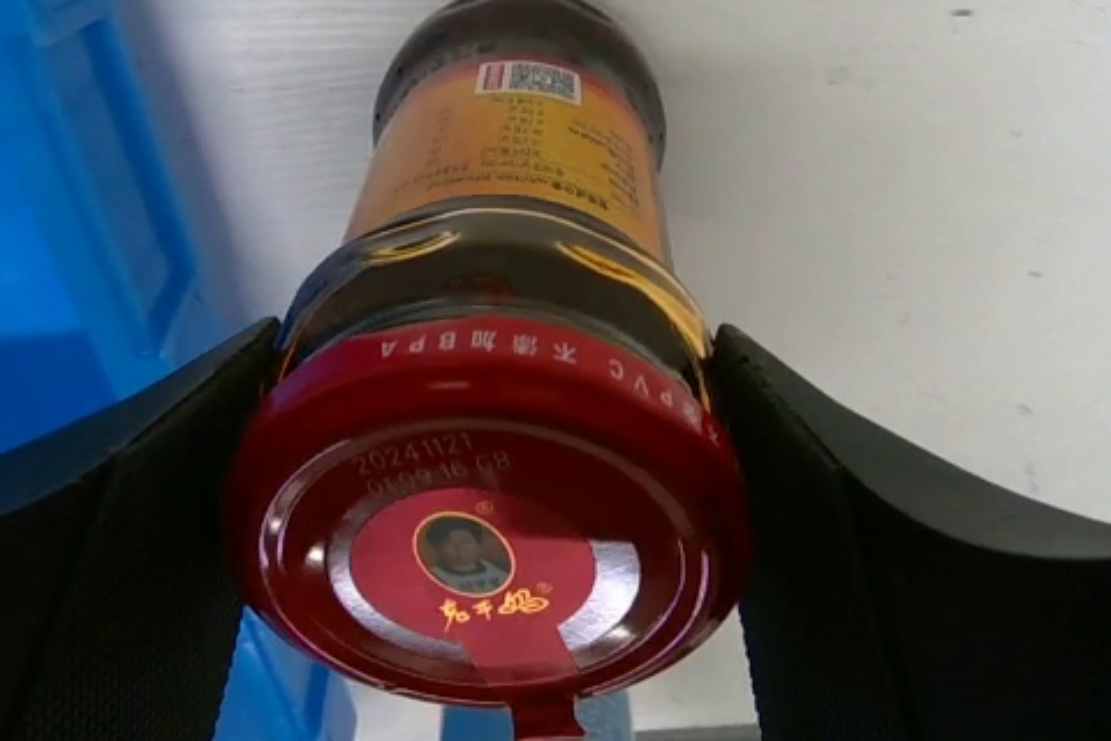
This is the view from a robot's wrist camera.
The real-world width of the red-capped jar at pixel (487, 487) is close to 5.8 centimeters.
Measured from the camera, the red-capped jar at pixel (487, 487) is 10.3 centimeters away.
